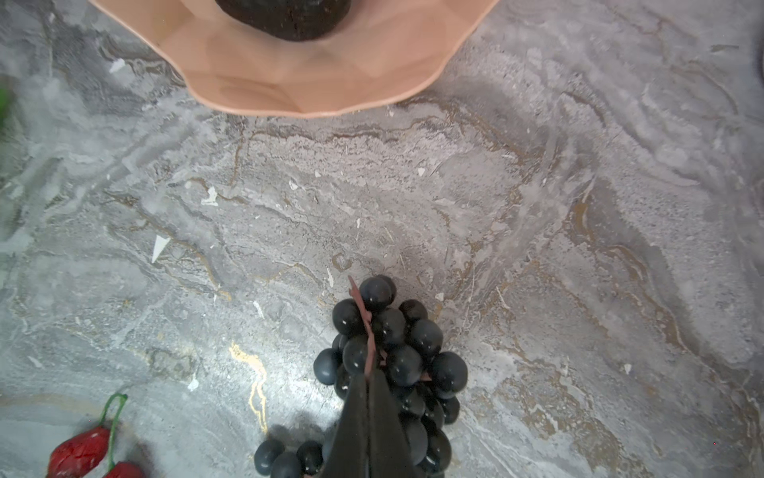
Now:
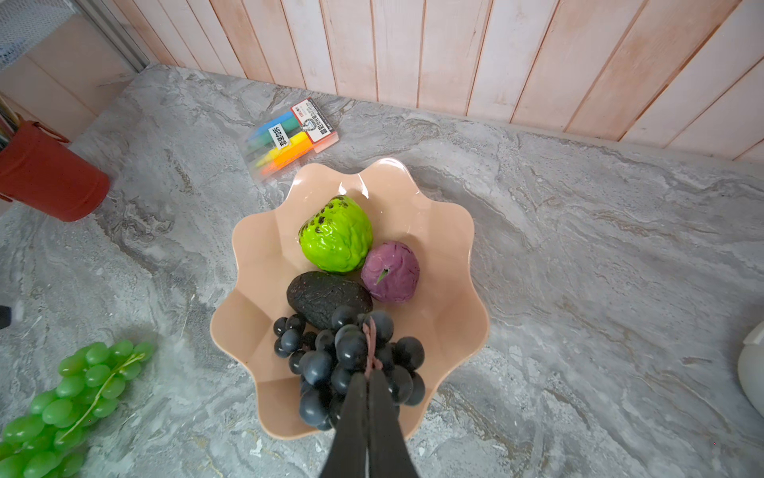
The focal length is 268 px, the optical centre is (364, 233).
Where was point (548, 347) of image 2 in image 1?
[572, 46]
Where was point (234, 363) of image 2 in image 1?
[151, 102]
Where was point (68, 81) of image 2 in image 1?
out of view
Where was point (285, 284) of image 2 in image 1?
out of view
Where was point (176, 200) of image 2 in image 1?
out of view
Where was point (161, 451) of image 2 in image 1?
[70, 219]
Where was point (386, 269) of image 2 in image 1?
out of view
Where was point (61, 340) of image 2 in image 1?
out of view
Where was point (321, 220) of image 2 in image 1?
out of view
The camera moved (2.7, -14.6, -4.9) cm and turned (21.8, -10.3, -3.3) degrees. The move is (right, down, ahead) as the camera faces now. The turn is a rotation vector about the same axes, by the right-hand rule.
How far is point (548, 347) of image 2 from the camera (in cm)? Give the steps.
Same point in image 1: (572, 46)
Lens distortion: small, but non-square pixels can throw off triangulation
Depth: about 25.6 cm
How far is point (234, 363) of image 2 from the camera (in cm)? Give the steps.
Same point in image 1: (151, 102)
Lens distortion: small, but non-square pixels can throw off triangulation
Depth: about 29.2 cm
